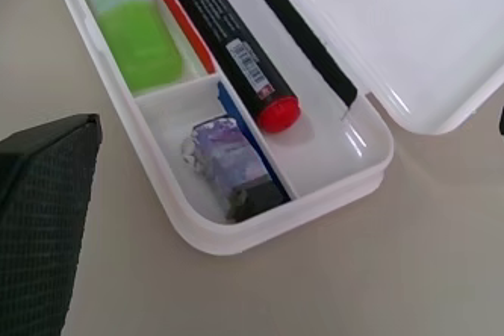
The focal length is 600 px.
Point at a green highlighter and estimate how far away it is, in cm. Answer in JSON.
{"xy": [120, 0], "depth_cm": 26.7}
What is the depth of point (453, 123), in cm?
24.2
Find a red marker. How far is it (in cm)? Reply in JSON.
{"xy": [252, 71], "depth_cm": 25.1}
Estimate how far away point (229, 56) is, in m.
0.256
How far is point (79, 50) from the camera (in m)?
0.273
